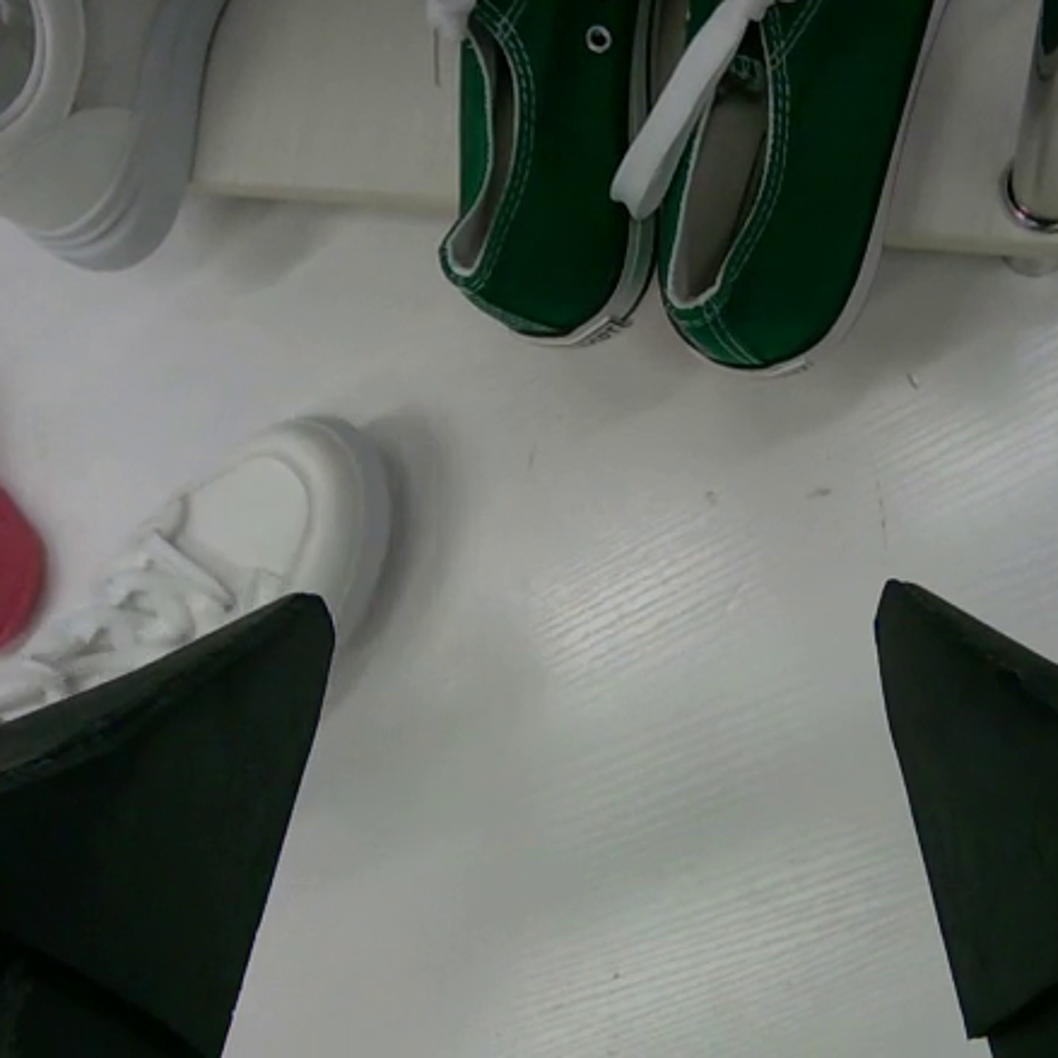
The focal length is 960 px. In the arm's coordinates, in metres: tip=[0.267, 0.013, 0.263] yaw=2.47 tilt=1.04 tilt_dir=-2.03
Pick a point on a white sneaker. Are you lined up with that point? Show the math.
White sneaker: pixel (54, 119)
Where the gripper would land if lowered straight down: (827, 606)
Gap right in the image ≈ -0.253 m
Gap up in the image ≈ 0.180 m
Image right, in the arm's axes = (cos(yaw), sin(yaw)) = (cos(2.47), sin(2.47)) = (-0.783, 0.622)
Image up, in the arm's axes = (-sin(yaw), cos(yaw)) = (-0.622, -0.783)
Move = gap right × image right + gap up × image up = -0.253 × (-0.783, 0.622) + 0.180 × (-0.622, -0.783) = (0.086, -0.298) m
New position = tip + move = (0.267, 0.013) + (0.086, -0.298) = (0.353, -0.285) m
Distance to move = √(0.086² + (-0.298)²) = 0.310 m
Lined up (within 0.02 m)? 0.310 ≥ 0.02, so no
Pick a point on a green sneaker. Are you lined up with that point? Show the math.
Green sneaker: pixel (770, 136)
Where the gripper would land if lowered straight down: (827, 606)
Gap right in the image ≈ 0.007 m, after correcting for the viewing angle (in raw pixels, the point is left of the landing spot)
Gap up in the image ≈ 0.134 m
Image right, in the arm's axes = (cos(yaw), sin(yaw)) = (cos(2.47), sin(2.47)) = (-0.783, 0.622)
Image up, in the arm's axes = (-sin(yaw), cos(yaw)) = (-0.622, -0.783)
Move = gap right × image right + gap up × image up = 0.007 × (-0.783, 0.622) + 0.134 × (-0.622, -0.783) = (-0.089, -0.101) m
New position = tip + move = (0.267, 0.013) + (-0.089, -0.101) = (0.178, -0.088) m
Distance to move = √((-0.089)² + (-0.101)²) = 0.135 m
Lined up (within 0.02 m)? 0.135 ≥ 0.02, so no
